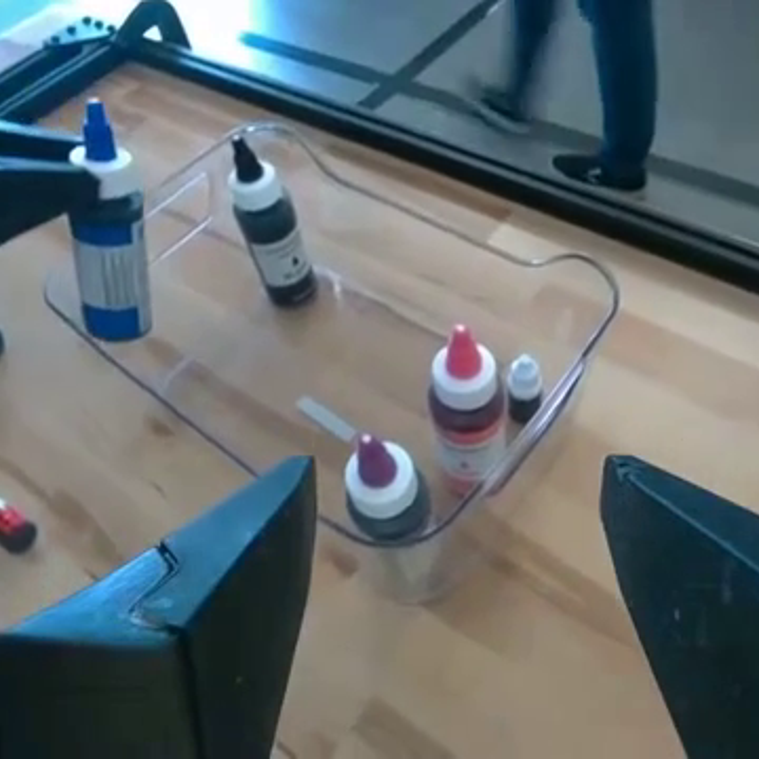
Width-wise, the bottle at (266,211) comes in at 3.3 centimetres.
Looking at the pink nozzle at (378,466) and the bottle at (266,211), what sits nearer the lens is the pink nozzle.
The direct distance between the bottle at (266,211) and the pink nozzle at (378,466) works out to 19.7 centimetres.
